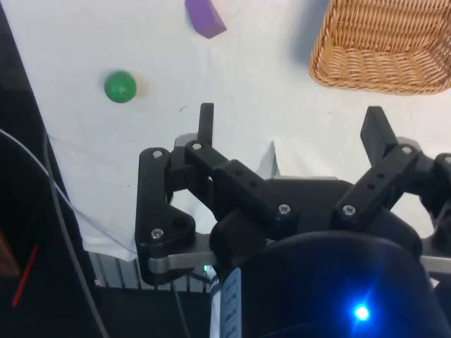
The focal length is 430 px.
Could you tell me the width of the green ball at pixel (120,87)? [centimetres] roughly 4.2 centimetres
From where this photo was taken, how far away is the purple block at pixel (207,21)? [centimetres] Looks like 51.9 centimetres.
How far are the basket at pixel (384,46) and the purple block at pixel (207,21) from each other? [centimetres] That's roughly 22.9 centimetres.
